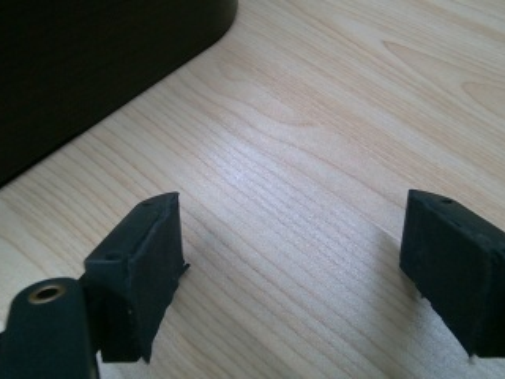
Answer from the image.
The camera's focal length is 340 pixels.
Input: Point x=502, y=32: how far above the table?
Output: 0.0 cm
